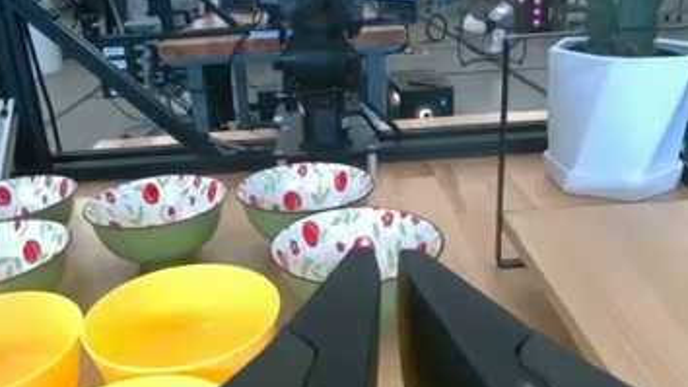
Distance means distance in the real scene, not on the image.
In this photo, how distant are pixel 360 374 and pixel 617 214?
520 millimetres

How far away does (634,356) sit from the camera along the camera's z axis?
1.156 feet

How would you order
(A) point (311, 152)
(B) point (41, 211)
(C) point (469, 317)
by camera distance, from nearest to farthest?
(C) point (469, 317) → (B) point (41, 211) → (A) point (311, 152)

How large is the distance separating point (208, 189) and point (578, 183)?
1.256 feet

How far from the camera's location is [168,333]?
452 mm

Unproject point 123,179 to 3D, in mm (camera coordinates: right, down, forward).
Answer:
(-302, -19, 849)

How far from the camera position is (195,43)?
2.08 metres

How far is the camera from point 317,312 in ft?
0.26

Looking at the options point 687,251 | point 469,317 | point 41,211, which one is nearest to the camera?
point 469,317

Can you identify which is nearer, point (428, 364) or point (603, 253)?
point (428, 364)

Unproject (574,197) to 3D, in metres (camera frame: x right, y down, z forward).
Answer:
(0.241, 0.004, 0.667)

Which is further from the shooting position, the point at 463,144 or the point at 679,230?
the point at 463,144

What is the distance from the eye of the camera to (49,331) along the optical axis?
43.5 cm

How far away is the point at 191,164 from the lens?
2.755 ft

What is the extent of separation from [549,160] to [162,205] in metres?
0.42

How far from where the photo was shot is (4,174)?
2.481 ft

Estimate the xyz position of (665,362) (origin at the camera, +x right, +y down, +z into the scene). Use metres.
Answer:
(0.174, 0.092, 0.346)

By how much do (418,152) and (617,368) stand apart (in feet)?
1.65

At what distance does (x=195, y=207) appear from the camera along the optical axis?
62.3 centimetres

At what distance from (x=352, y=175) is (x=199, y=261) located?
168mm

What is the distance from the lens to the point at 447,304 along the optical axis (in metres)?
0.08

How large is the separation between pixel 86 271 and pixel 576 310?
0.43 meters
